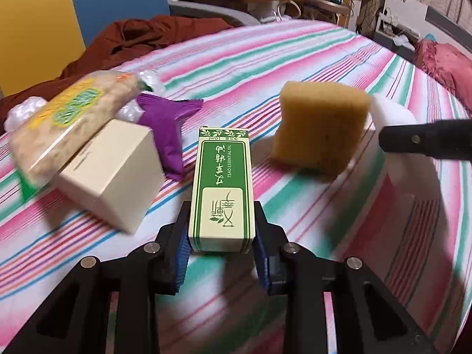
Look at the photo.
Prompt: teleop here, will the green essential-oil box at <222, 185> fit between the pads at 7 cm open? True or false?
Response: true

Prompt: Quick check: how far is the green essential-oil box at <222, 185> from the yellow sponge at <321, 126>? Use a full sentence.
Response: Measured in 3D, the distance from the green essential-oil box at <222, 185> to the yellow sponge at <321, 126> is 7.2 cm.

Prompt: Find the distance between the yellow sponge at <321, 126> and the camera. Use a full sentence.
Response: Relative to the camera, the yellow sponge at <321, 126> sits at a depth of 12.3 cm.

